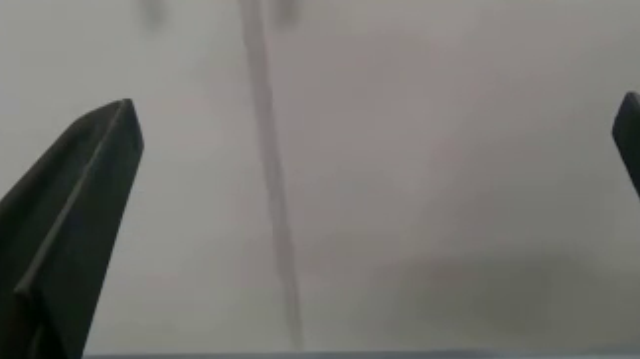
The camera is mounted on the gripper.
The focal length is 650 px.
Find the distance between the cupboard doors at x=494, y=77 and the camera.
(A) 43.5 cm (B) 61.3 cm (C) 30.8 cm
=> A
Work out how far pixel x=162, y=283 is from the camera's viewpoint.
(A) 14.9 cm (B) 62.1 cm (C) 30.4 cm
=> B
Depth to pixel x=577, y=154, please.
(A) 15.7 cm (B) 27.8 cm (C) 8.9 cm (D) 49.2 cm
=> D
I'd like the distance from the camera to pixel x=311, y=46.
(A) 41.6 cm (B) 23.4 cm
=> A
From where the camera stands, is pixel x=275, y=334 or pixel x=305, y=20 closer?
(A) pixel x=305, y=20 (B) pixel x=275, y=334
=> A
what depth is pixel x=512, y=103 at
(A) 45.2 cm (B) 23.1 cm
=> A
